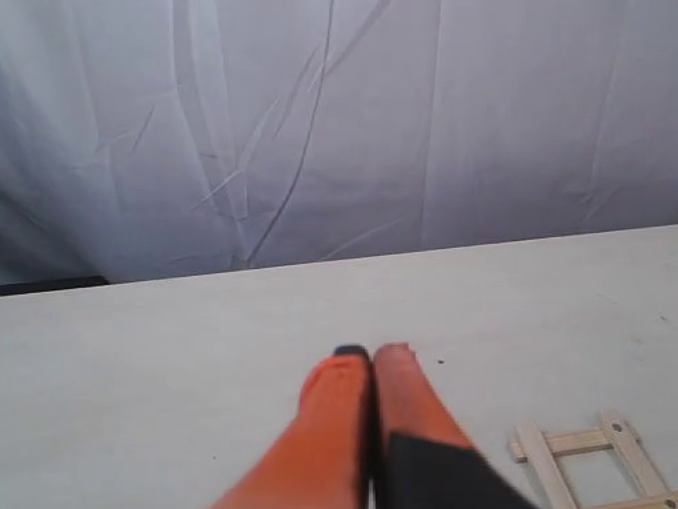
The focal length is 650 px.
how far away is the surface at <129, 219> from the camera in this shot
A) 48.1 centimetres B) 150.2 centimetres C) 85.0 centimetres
C)
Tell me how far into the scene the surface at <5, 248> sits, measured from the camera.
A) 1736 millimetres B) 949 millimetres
B)
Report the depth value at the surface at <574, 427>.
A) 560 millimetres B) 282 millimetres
A)
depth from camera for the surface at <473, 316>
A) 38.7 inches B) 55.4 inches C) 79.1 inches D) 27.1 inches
D)
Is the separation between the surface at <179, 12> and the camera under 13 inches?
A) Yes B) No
B)
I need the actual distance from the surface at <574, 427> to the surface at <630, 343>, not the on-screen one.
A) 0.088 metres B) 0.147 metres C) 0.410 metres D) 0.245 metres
B)
